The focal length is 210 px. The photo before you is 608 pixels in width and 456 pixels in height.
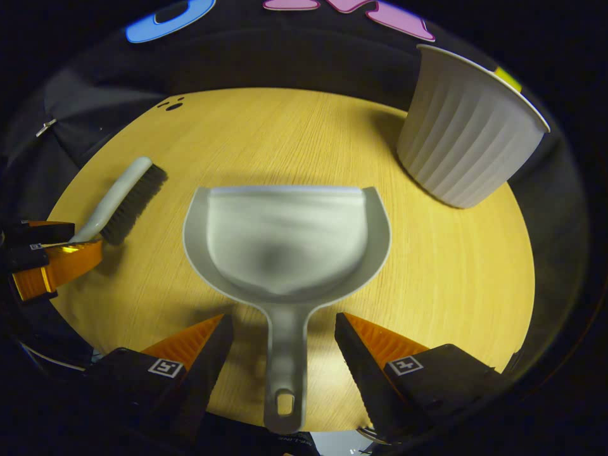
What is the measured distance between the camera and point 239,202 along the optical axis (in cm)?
21.1

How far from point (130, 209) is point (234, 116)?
0.294 m

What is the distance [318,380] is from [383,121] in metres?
0.524

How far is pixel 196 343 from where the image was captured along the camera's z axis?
0.288ft

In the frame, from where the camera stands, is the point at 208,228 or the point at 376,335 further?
the point at 208,228

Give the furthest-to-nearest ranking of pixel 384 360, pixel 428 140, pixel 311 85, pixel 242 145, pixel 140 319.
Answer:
1. pixel 311 85
2. pixel 242 145
3. pixel 428 140
4. pixel 140 319
5. pixel 384 360

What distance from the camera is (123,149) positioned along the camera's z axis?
0.297 meters

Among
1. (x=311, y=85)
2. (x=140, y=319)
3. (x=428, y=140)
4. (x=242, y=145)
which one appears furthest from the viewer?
(x=311, y=85)

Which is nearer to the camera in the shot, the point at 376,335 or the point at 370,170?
the point at 376,335

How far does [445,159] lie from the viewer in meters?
0.201

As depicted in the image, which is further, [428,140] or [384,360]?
[428,140]

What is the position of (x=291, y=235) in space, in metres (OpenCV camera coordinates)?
(-0.013, 0.008, 0.208)

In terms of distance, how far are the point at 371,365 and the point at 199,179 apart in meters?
0.297

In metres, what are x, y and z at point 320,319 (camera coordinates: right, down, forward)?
(0.017, 0.097, 0.172)

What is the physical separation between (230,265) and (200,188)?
0.101 metres

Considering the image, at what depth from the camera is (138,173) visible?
189 mm

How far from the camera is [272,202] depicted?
0.213 m

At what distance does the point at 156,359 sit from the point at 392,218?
27.0 centimetres

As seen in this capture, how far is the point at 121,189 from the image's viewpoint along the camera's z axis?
17.1cm

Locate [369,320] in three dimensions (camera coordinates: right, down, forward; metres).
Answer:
(0.067, 0.102, 0.174)

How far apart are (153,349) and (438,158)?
0.349 metres

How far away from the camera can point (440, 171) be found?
220 mm

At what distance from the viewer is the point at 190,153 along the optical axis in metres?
0.282
